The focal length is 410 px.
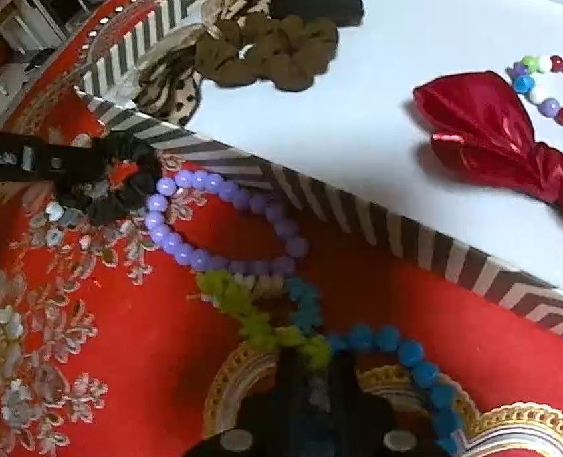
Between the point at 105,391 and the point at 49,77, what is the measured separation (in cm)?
29.6

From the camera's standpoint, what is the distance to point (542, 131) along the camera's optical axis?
0.16m

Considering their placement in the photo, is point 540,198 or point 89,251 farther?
point 89,251

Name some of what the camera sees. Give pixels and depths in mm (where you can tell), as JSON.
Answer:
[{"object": "striped tray", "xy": [528, 296], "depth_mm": 111}, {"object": "purple bead bracelet", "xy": [220, 226]}, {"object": "blue bead bracelet", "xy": [411, 360]}, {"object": "yellow-green string", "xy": [254, 317]}]

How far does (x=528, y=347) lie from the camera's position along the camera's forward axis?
12.2 centimetres

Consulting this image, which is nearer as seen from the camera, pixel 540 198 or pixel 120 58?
pixel 540 198

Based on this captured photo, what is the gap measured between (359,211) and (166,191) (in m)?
0.10

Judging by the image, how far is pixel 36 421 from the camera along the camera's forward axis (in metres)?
0.16

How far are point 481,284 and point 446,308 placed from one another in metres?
0.02

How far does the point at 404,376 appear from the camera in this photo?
0.13 m

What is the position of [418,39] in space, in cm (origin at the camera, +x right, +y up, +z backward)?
(7.6, 10.9, -20.6)

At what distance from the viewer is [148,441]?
0.14 m

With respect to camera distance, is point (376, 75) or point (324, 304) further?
point (376, 75)

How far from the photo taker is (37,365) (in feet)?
0.57

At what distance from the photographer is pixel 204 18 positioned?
0.23 metres

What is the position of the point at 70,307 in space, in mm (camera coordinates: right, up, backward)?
(-107, -38, -184)

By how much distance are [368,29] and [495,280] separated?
0.17m

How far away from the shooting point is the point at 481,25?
0.662 ft
